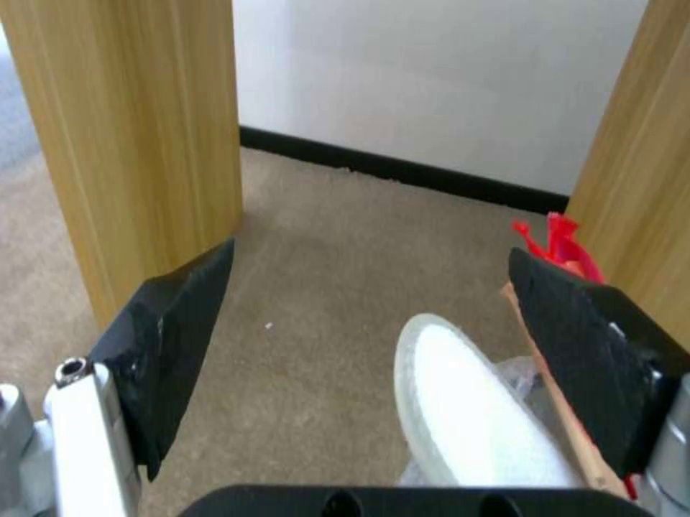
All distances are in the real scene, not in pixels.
The vector from the point at (192, 464) to the point at (387, 476) has a length of 26.3 centimeters.
Of the point at (192, 464) and the point at (410, 244), nearest the camera position is the point at (192, 464).
In camera coordinates, the point at (387, 476) has a depth of 47.5 centimeters.
In this image, the depth of the point at (297, 69) is roughly 93.9 centimeters.
In this image, the depth of the point at (295, 318) is roughly 65.1 centimeters.
In this image, the depth of the point at (581, 50) is roughly 79.5 centimeters.
The camera is separated from the point at (557, 24) by 78.3 centimeters.
